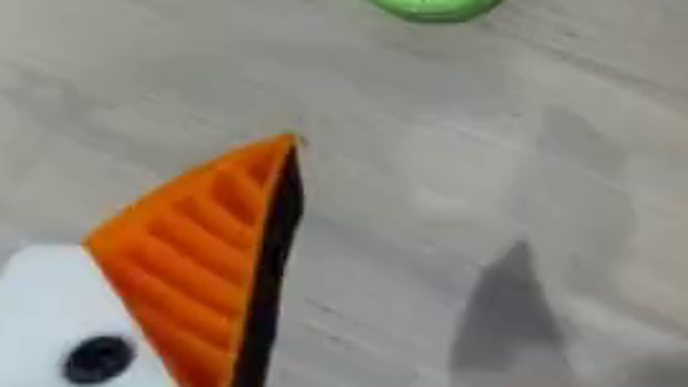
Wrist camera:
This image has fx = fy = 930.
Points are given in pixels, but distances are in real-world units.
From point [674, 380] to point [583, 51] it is 144 mm.
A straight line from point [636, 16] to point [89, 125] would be 256 mm long.
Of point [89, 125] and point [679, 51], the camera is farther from point [89, 125].
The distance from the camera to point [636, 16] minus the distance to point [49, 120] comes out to -74 mm.
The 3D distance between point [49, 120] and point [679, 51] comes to 292 mm.
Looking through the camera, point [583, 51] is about 393 mm away.
